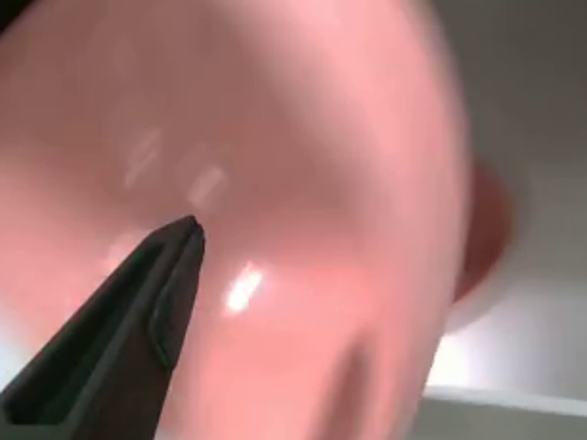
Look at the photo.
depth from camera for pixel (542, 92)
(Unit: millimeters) 439 millimeters
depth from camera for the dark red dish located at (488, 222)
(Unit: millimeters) 373 millimeters
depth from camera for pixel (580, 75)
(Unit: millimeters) 438 millimeters
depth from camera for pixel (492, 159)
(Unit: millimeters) 412 millimeters
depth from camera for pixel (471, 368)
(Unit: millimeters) 325 millimeters
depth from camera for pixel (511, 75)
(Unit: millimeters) 460 millimeters
